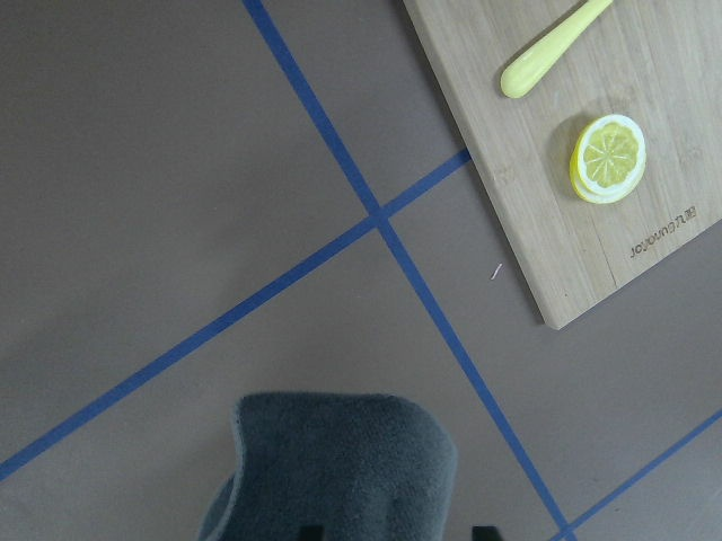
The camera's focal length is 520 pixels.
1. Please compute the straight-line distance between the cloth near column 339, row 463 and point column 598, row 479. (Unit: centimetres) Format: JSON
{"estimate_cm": 46.2}
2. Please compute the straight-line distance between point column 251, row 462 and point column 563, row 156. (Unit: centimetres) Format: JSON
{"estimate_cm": 32.6}
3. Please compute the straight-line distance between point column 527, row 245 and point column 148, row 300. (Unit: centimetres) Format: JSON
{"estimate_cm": 28.1}
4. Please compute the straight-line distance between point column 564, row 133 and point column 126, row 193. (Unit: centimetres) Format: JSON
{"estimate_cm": 30.9}
